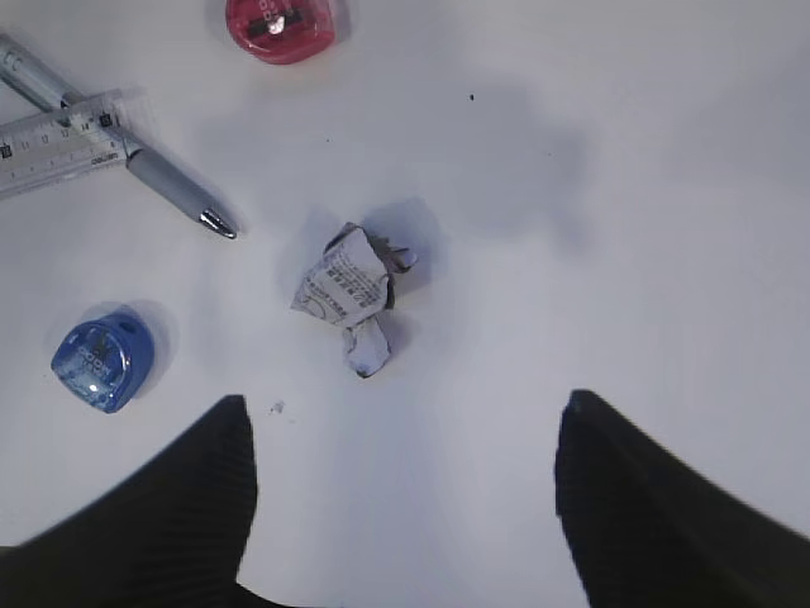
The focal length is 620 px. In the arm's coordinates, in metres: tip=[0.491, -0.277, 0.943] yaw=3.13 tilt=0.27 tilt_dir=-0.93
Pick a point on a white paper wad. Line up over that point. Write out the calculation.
White paper wad: at (348, 298)
Going straight down, the gripper lands at: (453, 264)
Gap right in the picture ~ -0.043 m
Gap up in the picture ~ -0.012 m
Picture right, in the arm's axes = (cos(yaw), sin(yaw)) = (cos(3.13), sin(3.13)) = (-1.000, 0.012)
Picture up, in the arm's axes = (-sin(yaw), cos(yaw)) = (-0.012, -1.000)
Move = gap right * picture right + gap up * picture up = -0.043 * (-1.000, 0.012) + (-0.012) * (-0.012, -1.000) = (0.043, 0.011) m
Goal = tip + move = (0.491, -0.277) + (0.043, 0.011) = (0.534, -0.266) m
Distance to move = sqrt(0.043**2 + 0.011**2) = 0.044 m
Lined up before the move (within 0.02 m)? 0.044 >= 0.02, so no
